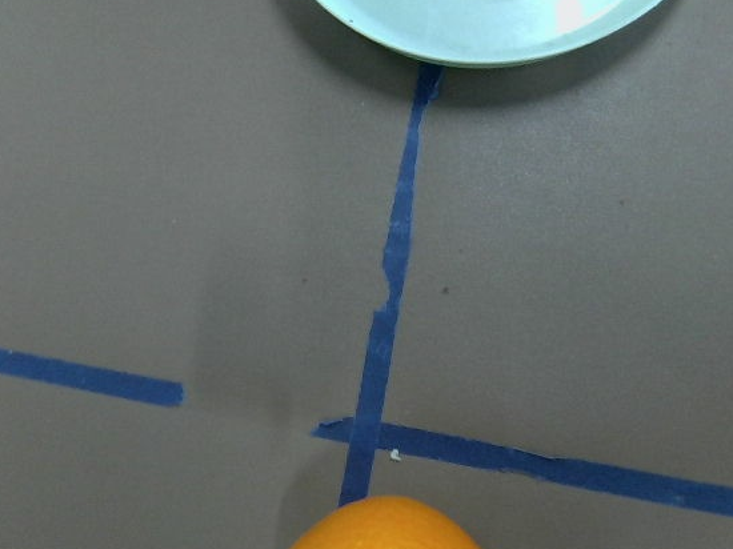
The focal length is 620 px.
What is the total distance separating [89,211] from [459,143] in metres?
0.152

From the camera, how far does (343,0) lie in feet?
0.793

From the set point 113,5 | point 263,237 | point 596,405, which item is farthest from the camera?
point 113,5

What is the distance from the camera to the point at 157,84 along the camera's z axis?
10.21 inches

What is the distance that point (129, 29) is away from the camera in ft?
0.868

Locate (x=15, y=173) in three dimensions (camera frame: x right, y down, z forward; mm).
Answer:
(-147, -42, 260)

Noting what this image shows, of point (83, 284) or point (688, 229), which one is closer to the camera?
point (688, 229)

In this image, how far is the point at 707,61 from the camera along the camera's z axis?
0.236 metres

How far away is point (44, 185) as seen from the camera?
25.8 centimetres

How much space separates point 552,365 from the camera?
0.225m

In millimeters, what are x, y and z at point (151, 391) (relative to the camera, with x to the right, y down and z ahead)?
(-83, 45, 240)

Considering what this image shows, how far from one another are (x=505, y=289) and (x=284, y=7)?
0.148m

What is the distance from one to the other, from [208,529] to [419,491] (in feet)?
0.262

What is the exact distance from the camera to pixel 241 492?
0.754 ft

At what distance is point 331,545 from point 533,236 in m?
0.130

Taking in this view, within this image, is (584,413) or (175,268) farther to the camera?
(175,268)

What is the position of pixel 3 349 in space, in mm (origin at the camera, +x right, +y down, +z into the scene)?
(-146, 30, 249)

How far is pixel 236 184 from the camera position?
0.249 metres

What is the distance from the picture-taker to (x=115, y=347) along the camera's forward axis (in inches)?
9.61

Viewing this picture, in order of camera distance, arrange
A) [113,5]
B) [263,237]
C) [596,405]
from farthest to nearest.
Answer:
[113,5] > [263,237] > [596,405]

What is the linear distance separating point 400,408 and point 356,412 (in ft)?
0.054

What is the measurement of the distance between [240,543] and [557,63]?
220 millimetres

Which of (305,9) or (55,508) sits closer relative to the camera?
(55,508)
